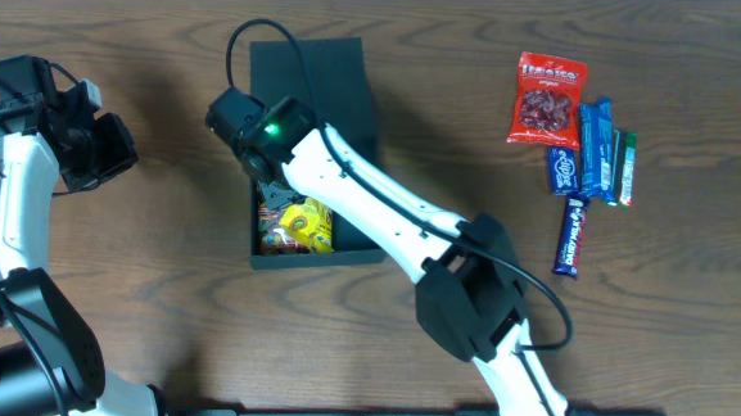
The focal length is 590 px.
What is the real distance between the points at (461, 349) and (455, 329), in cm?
4.4
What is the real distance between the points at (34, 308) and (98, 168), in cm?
33.5
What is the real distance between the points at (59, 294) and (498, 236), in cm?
35.5
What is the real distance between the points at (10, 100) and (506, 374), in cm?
58.7
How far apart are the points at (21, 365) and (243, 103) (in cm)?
33.4
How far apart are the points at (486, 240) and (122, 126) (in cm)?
48.8
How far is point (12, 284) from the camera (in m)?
0.427
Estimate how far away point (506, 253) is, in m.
0.502
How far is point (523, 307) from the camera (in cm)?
54.7
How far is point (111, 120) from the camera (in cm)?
73.9
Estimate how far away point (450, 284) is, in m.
0.476
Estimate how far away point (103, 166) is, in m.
0.734
